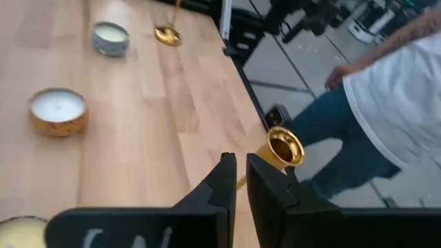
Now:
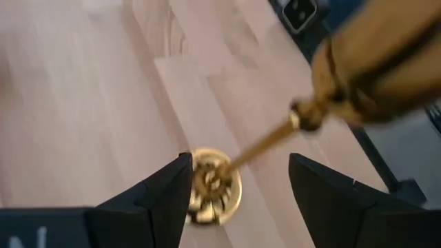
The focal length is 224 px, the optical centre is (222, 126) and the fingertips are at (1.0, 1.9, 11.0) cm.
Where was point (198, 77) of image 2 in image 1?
[203, 149]
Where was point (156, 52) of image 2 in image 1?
[180, 129]
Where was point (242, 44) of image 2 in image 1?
[235, 134]
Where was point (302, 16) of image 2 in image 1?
[275, 122]
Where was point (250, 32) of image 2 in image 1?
[241, 127]
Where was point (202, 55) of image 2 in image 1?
[208, 136]
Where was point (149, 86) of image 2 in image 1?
[172, 149]
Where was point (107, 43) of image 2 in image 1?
[153, 119]
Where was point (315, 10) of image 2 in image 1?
[283, 121]
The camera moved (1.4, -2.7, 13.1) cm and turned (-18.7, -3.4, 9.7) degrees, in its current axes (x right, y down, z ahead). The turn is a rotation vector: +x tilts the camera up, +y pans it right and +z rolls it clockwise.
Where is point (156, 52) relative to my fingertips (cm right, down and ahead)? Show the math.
Match in image 1: (180, 129)
Lens distortion: small
Corrected for the turn = (180, 129) rotated by (18.7, 3.4, -9.7) degrees = (187, 61)
Parallax in x = 187 − 156 = 31 px
Pixels from centre = 187 − 222 = -35 px
Depth = (focal length × move right − pixels from centre × move ahead) / parallax = (224 × 1.4 − (-35) × 13.1) / 31 = (313.6 − (-458.5)) / 31 = 772.1 / 31 = 24.9 cm
Right of the camera = (x − centre x) × depth / focal length = (156 − 222) × 24.9 / 224 = -7.3 cm
Down from the camera = (y − centre y) × depth / focal length = (52 − 126) × 24.9 / 224 = -8.2 cm
Offset = (right, down, depth) − fingertips = (-7.3, -8.2, 24.9) − (1.0, 1.9, 11.0) = (-8.3, -10.1, 13.9) cm
Between the fingers? no
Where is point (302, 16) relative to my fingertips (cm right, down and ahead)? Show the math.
Match in image 1: (275, 122)
Lens distortion: small, but the parallax is too slight for a reliable depth
Depth by eye ≈ 28.9 cm
Right of the camera ≈ 10.5 cm
Down from the camera ≈ -14.4 cm
Offset = (right, down, depth) − fingertips = (10.5, -14.4, 28.9) − (1.0, 1.9, 11.0) = (9.5, -16.3, 17.9) cm
Between the fingers? no
